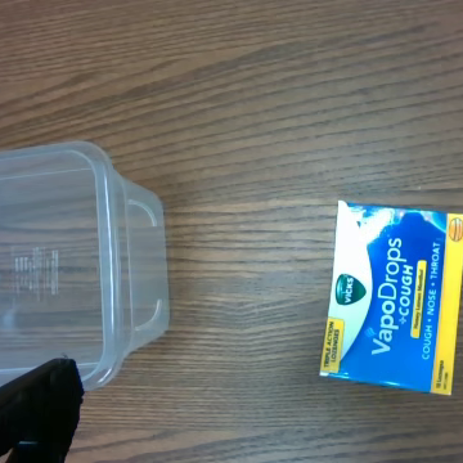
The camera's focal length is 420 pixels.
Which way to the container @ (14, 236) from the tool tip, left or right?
left
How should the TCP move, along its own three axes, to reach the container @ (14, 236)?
Left: 8.4 in, down: 2.9 in, forward: 9.2 in.
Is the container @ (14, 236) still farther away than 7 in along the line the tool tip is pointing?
Yes.
